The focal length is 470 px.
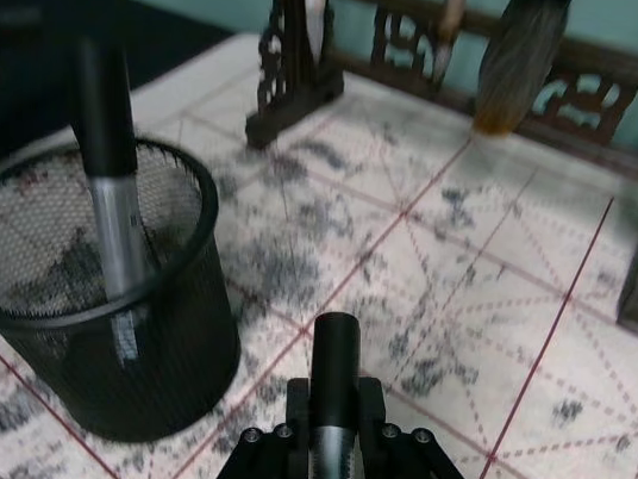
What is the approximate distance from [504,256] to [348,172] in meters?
0.11

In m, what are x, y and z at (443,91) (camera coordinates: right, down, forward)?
(0.072, -0.086, 0.273)

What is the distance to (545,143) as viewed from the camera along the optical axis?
0.25m

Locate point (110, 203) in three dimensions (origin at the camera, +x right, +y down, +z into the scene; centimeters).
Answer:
(-7.6, -1.3, 16.8)

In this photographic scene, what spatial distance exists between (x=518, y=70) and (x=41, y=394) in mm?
258

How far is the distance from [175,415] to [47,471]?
5.6 cm

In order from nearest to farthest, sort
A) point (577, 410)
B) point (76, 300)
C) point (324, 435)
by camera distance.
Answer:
point (324, 435), point (577, 410), point (76, 300)

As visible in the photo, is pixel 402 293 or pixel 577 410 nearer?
pixel 577 410

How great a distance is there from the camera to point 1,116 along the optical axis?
1.176 ft

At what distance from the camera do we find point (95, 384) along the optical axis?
15.5 cm

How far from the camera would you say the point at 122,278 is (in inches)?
7.07

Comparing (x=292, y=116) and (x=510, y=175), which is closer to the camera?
(x=510, y=175)

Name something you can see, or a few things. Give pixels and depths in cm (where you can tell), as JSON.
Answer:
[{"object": "cap", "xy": [336, 352], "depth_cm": 16.4}, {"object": "mesh cup", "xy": [160, 340]}]

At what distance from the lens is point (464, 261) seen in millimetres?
261

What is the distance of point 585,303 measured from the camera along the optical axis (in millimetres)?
243

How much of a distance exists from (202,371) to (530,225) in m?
0.21

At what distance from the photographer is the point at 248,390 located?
0.21m

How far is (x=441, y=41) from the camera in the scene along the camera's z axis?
0.798ft
